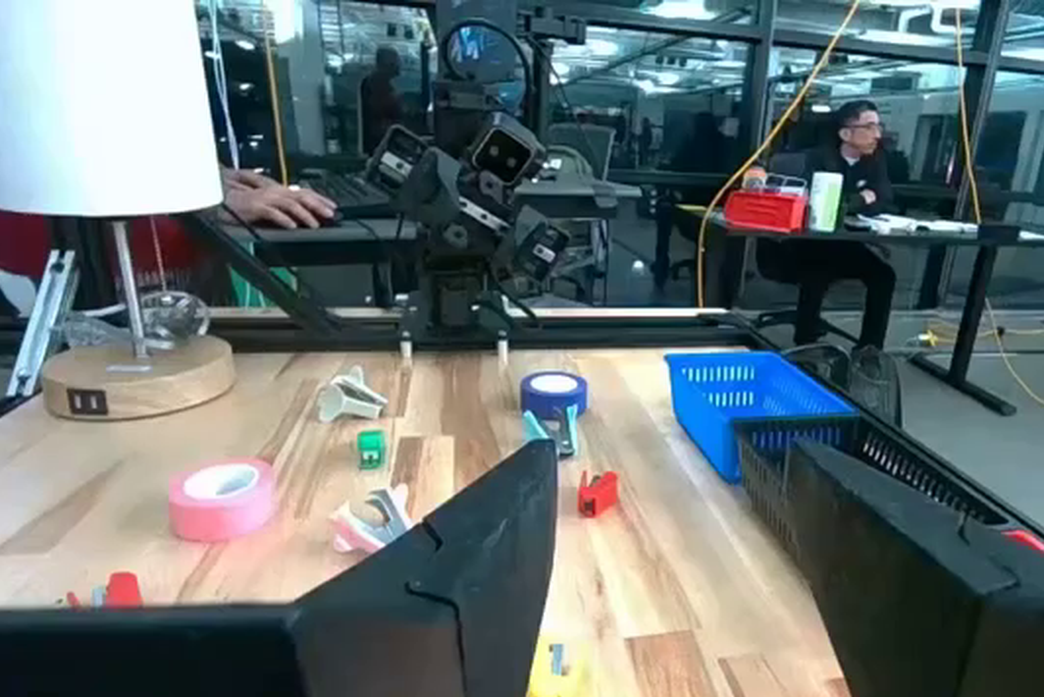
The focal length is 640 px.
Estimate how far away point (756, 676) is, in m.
0.315
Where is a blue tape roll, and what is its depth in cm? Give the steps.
Pixel: (554, 391)
Endpoints: (521, 395), (587, 395)
Apparent size = 587 - 521 = 66 px
Real size ≈ 6.1 cm
Distance from the camera = focal length * real size / apparent size = 640 * 6.1 / 66 = 59.2 cm
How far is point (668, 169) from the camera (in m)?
3.621
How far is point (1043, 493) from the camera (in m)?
2.290
